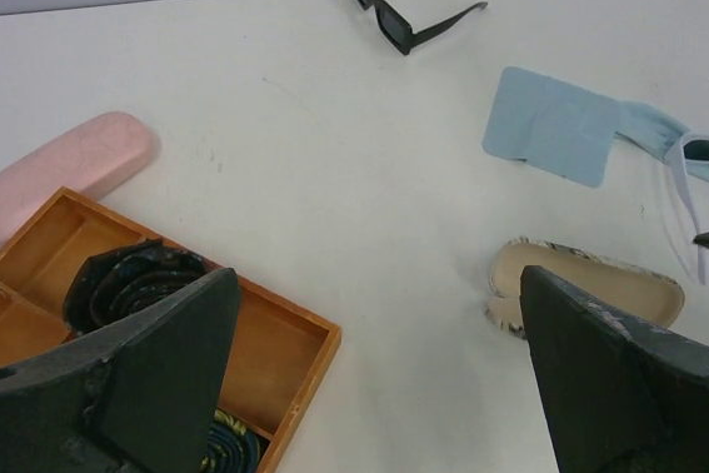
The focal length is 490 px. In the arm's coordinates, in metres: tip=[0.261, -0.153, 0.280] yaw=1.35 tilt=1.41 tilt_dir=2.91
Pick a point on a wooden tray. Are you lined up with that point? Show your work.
Wooden tray: at (284, 345)
Going straight down, the gripper lands at: (353, 412)
Error right in the image ≈ -0.056 m
Error up in the image ≈ 0.050 m
Image right, in the arm's axes = (cos(yaw), sin(yaw)) = (cos(1.35), sin(1.35)) = (0.219, 0.976)
Image up, in the arm's axes = (-sin(yaw), cos(yaw)) = (-0.976, 0.219)
Move = error right × image right + error up × image up = -0.056 × (0.219, 0.976) + 0.050 × (-0.976, 0.219) = (-0.061, -0.044) m
Target = tip + move = (0.261, -0.153) + (-0.061, -0.044) = (0.200, -0.197) m
Length of the move = √((-0.061)² + (-0.044)²) = 0.075 m
Lined up (within 0.02 m)? 0.075 ≥ 0.02, so no
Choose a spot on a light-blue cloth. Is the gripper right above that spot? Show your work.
Light-blue cloth: at (550, 124)
Going straight down, the gripper lands at: (353, 412)
Error right in the image ≈ 0.208 m
Error up in the image ≈ 0.296 m
Image right, in the arm's axes = (cos(yaw), sin(yaw)) = (cos(1.35), sin(1.35)) = (0.219, 0.976)
Image up, in the arm's axes = (-sin(yaw), cos(yaw)) = (-0.976, 0.219)
Move = error right × image right + error up × image up = 0.208 × (0.219, 0.976) + 0.296 × (-0.976, 0.219) = (-0.243, 0.268) m
Target = tip + move = (0.261, -0.153) + (-0.243, 0.268) = (0.018, 0.115) m
Length of the move = √((-0.243)² + 0.268²) = 0.362 m
Lined up (within 0.02 m)? 0.362 ≥ 0.02, so no
